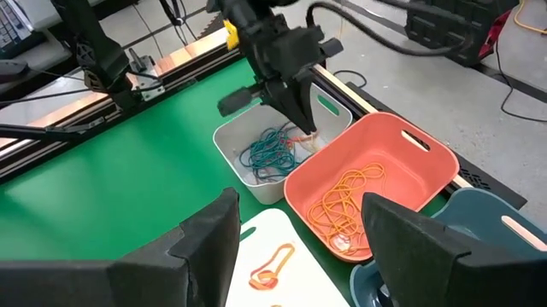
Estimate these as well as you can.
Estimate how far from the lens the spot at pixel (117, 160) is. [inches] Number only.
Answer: 22.4
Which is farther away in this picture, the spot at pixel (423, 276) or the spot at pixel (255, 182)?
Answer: spot at pixel (255, 182)
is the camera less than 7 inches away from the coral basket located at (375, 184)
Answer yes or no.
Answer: No
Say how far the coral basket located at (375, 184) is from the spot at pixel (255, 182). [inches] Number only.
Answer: 7.7
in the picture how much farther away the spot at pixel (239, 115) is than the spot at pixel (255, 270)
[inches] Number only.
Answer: 4.1
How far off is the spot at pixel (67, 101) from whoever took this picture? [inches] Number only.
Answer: 28.9
